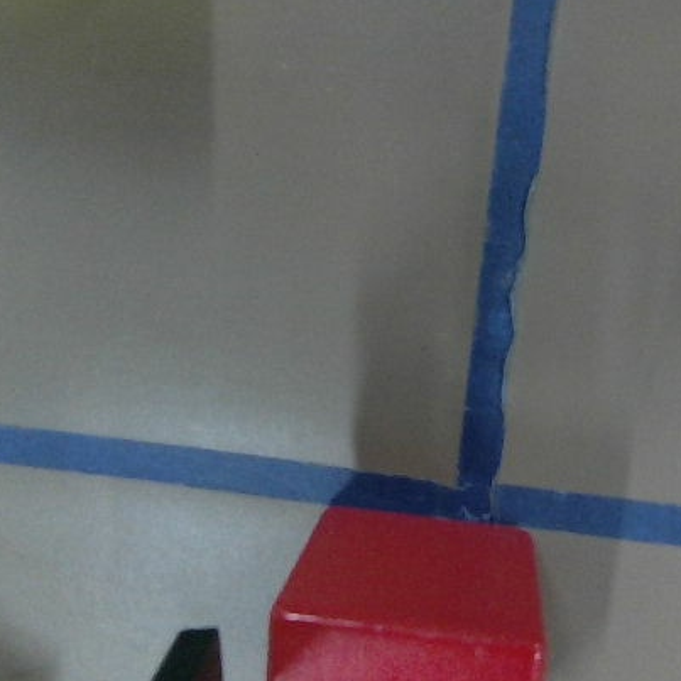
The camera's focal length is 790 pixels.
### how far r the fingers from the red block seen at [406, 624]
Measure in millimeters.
My estimate: 25 millimeters.

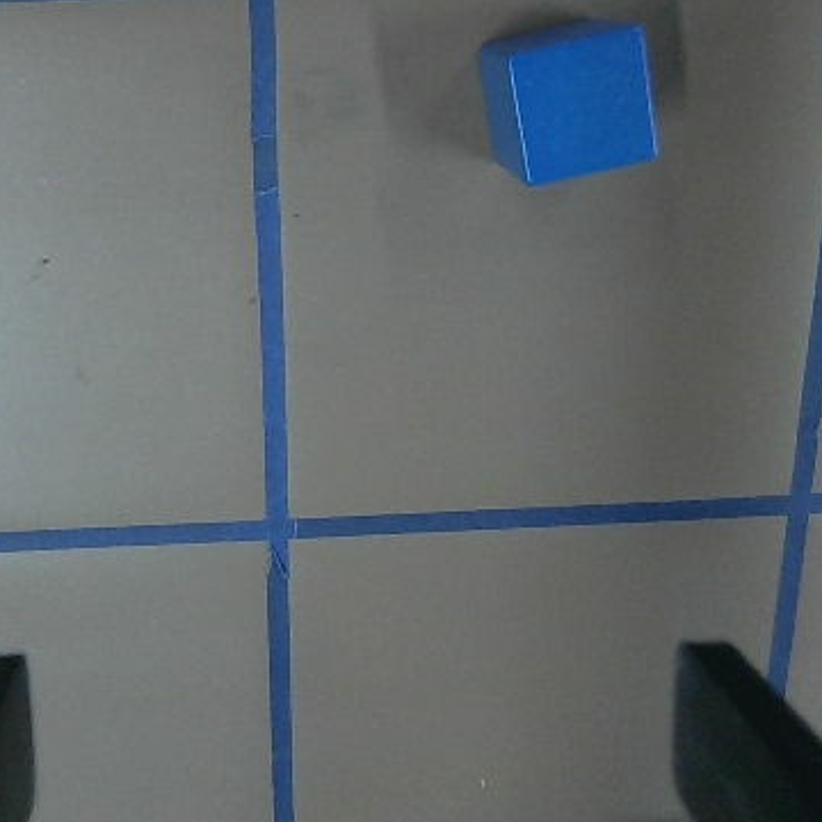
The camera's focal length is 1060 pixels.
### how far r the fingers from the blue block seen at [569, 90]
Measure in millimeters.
My estimate: 270 millimeters.

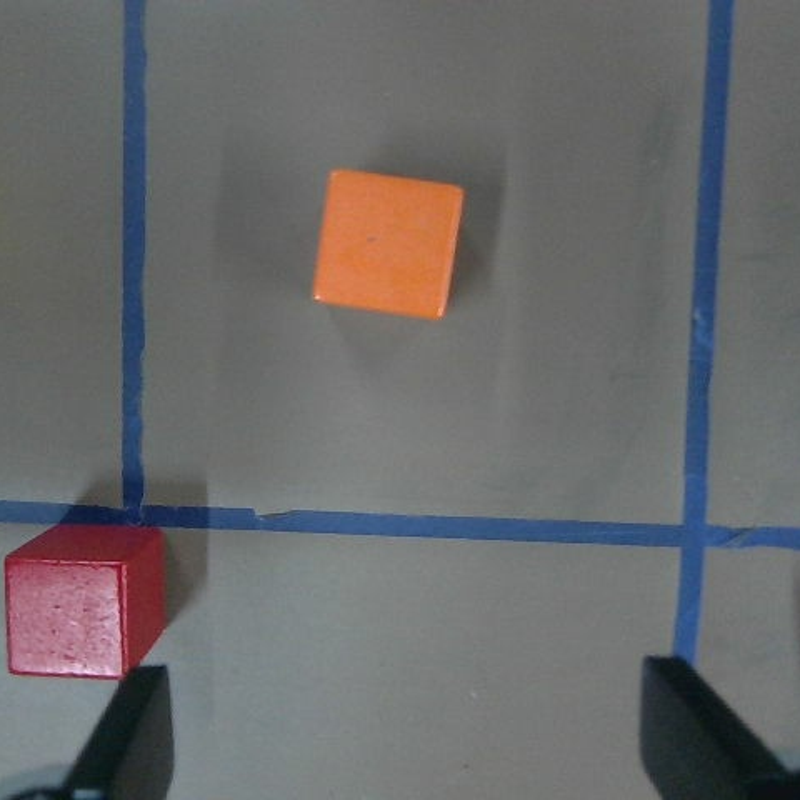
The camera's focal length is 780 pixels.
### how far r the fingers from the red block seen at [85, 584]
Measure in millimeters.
My estimate: 179 millimeters.

